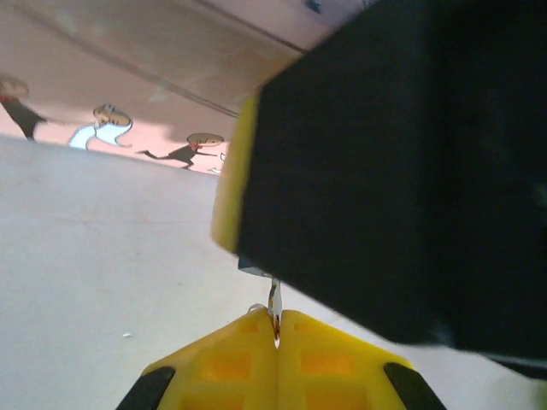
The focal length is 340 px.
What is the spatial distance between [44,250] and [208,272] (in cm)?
6.2

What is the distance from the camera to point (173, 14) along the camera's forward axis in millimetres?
70

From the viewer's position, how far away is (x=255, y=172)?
0.068 metres

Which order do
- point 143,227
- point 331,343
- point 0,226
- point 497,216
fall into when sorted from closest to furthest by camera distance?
point 497,216 < point 331,343 < point 0,226 < point 143,227

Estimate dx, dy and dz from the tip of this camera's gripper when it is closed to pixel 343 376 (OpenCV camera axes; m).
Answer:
(0.011, -0.004, -0.034)

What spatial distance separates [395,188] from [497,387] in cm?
29.6

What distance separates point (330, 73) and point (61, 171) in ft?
0.362

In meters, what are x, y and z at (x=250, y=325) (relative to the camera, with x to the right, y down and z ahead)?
(-0.006, 0.030, 0.081)

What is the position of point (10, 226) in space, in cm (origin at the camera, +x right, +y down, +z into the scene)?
(-8.8, 0.8, 11.1)

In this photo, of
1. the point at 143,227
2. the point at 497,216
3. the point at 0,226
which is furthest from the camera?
the point at 143,227

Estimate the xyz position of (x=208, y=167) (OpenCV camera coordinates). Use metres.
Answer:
(-0.030, -0.016, 0.154)

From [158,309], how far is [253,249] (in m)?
0.086

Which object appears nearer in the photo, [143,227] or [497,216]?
[497,216]

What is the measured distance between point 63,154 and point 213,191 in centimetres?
6.2

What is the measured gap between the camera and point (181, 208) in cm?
14.8

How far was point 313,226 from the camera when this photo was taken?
0.184 feet

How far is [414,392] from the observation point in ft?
0.180

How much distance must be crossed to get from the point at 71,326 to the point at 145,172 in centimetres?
6.4

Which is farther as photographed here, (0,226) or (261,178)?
(0,226)

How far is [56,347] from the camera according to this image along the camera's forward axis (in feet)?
0.359

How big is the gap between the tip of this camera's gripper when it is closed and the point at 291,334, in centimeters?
1.8

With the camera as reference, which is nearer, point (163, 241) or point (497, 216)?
point (497, 216)

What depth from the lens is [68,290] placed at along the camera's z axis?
11.5 cm

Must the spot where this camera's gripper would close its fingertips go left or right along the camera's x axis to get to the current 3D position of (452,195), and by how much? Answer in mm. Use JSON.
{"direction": "right", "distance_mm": 25}

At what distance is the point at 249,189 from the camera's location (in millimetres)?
67

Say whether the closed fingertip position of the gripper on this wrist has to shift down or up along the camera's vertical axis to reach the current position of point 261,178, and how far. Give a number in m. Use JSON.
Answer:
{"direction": "up", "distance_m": 0.040}

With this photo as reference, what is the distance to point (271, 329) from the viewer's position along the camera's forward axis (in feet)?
0.260
